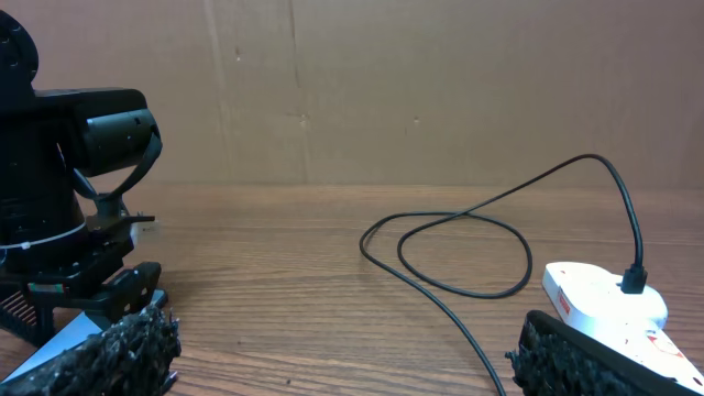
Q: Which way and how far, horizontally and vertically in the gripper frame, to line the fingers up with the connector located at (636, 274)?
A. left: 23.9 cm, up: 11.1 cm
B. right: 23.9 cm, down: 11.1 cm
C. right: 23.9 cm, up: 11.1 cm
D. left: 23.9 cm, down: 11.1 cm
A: B.
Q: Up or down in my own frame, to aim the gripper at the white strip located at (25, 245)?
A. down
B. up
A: A.
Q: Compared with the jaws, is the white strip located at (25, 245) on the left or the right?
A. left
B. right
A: A.
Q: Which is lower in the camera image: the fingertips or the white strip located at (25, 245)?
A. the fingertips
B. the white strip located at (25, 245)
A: A.
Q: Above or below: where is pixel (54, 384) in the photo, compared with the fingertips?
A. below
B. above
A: A.
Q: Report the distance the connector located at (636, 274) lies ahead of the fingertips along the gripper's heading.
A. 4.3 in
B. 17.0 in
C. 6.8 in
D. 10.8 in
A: C.
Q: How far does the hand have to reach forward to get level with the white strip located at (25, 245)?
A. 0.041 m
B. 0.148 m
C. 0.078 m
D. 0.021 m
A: B.
